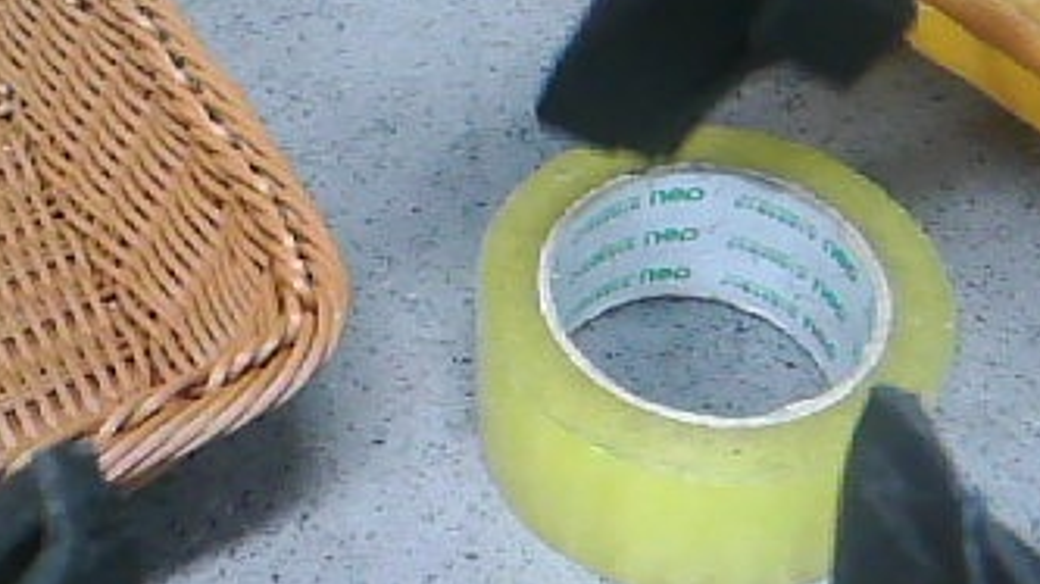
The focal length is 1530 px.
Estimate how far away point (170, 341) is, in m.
0.373
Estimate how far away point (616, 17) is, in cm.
29.6
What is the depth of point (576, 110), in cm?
32.0
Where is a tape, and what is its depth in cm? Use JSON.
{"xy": [673, 501], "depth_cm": 32.5}
